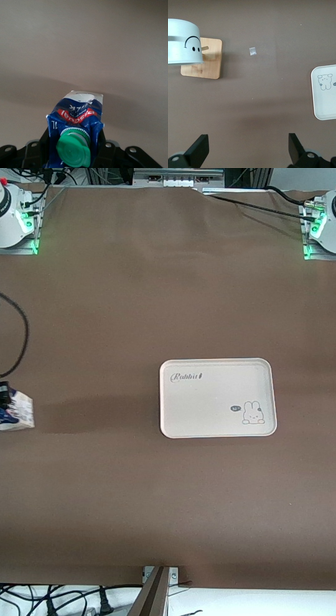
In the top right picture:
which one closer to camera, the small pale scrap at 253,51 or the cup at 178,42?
The cup, it seems.
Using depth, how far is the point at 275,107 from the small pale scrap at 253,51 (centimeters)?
They're about 24.6cm apart.
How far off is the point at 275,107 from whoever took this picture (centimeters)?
It's about 56.0cm away.
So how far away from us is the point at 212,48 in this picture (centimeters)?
Looks like 55.0cm.
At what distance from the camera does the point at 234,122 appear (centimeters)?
57.7cm, roughly.
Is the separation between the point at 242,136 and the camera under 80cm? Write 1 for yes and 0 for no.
1
